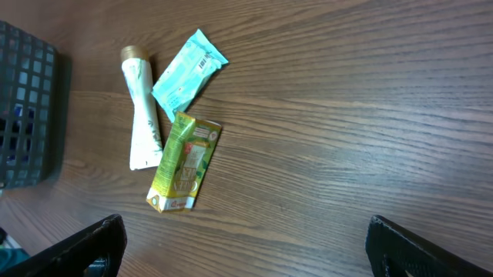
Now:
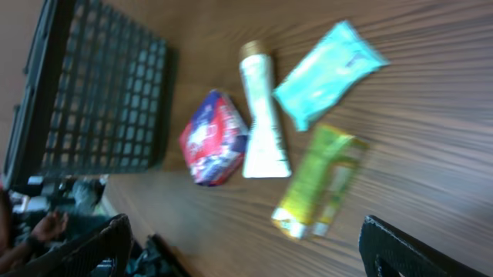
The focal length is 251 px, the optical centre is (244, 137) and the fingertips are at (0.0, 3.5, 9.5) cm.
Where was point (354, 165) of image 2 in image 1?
[208, 144]
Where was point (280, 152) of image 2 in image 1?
[156, 144]
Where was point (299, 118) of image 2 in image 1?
[170, 112]
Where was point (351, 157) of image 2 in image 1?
[202, 136]
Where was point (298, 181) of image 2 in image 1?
[161, 161]
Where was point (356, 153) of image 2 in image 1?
[206, 133]
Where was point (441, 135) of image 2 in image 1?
[265, 113]
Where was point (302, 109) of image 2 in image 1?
[172, 103]
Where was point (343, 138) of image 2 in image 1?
[189, 120]
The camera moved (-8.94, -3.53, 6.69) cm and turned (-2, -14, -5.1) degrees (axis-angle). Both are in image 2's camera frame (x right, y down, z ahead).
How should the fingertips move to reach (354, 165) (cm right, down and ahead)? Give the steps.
In image 1: (208, 144)
Lens distortion: small
Corrected for the turn = (208, 144) rotated by (2, 14, 5.1) degrees = (270, 135)
Disparity in x = 270 - 354 = -84 px
Pixels from centre = 270 - 244 = 26 px
Depth = (focal length * move right - pixels from centre * move ahead) / disparity = (251 * (-8.94) - 26 * 6.69) / (-84) = (-2243.94 - 173.94) / (-84) = -2417.88 / (-84) = 28.8 cm
Right of the camera: about 12.7 cm
Down from the camera: about 3.3 cm
From the fingertips = (right, down, depth) - fingertips = (12.7, 3.3, 28.8) - (0.0, 3.5, 9.5) = (12.7, -0.2, 19.3) cm
Is that point where the fingertips would close? no
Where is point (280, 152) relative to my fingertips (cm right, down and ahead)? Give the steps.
In image 1: (156, 144)
Lens distortion: small
Corrected for the turn = (156, 144) rotated by (2, 14, 5.1) degrees = (221, 130)
Disparity in x = 221 - 280 = -59 px
Pixels from centre = 221 - 244 = -23 px
Depth = (focal length * move right - pixels from centre * move ahead) / disparity = (251 * (-8.94) - (-23) * 6.69) / (-59) = (-2243.94 - (-153.87)) / (-59) = -2090.07 / (-59) = 35.4 cm
Right of the camera = (x - centre x) * depth / focal length = (280 - 244) * 35.4 / 251 = 5.1 cm
Down from the camera = (y - centre y) * depth / focal length = (152 - 137) * 35.4 / 251 = 2.1 cm
From the fingertips = (right, down, depth) - fingertips = (5.1, 2.1, 35.4) - (0.0, 3.5, 9.5) = (5.1, -1.4, 25.9) cm
Is that point where the fingertips would close? no
